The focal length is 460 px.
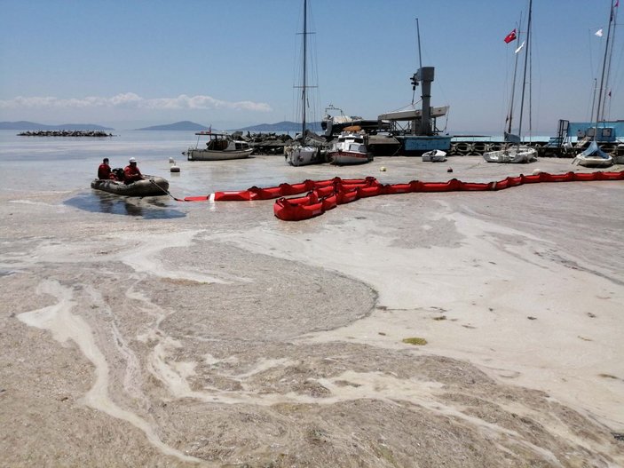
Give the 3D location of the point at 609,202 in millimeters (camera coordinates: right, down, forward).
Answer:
(11540, -1206, 17844)

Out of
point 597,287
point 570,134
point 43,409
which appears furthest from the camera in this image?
point 570,134

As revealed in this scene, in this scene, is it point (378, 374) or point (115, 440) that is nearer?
point (115, 440)

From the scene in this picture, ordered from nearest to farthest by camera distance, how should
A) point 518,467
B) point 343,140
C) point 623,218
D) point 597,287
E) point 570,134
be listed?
point 518,467, point 597,287, point 623,218, point 343,140, point 570,134

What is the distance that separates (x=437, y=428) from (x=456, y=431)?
0.52 feet

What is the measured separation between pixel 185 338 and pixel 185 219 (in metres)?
9.00

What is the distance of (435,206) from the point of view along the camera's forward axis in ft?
55.5

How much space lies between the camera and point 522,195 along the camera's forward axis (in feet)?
65.0

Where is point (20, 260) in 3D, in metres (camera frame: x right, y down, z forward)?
(-6.02, 0.55, 9.51)

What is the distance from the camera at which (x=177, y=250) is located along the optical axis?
10422 millimetres

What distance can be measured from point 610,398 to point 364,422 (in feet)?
8.03

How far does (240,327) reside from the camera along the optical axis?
6.18 metres

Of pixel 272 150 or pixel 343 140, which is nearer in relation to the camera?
pixel 343 140

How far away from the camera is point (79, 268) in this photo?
8.96m

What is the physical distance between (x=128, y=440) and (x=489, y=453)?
295 cm

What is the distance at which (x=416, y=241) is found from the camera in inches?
448

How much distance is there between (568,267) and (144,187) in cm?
1536

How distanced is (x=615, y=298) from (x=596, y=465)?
465cm

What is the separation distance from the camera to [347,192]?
60.0 feet

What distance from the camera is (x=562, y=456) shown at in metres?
3.59

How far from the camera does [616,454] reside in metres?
3.61

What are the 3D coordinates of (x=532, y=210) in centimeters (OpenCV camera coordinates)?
(765, -80, 1598)

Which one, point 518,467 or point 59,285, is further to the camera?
point 59,285
